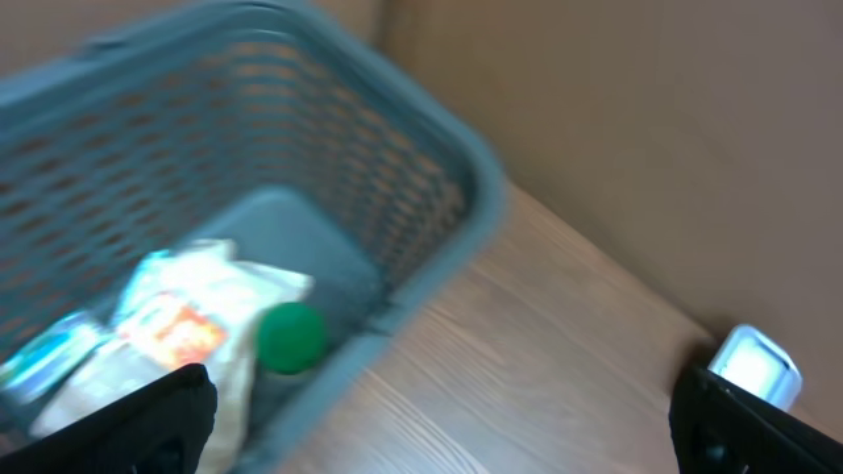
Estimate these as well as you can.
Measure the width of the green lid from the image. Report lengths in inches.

Close to 2.5 inches.

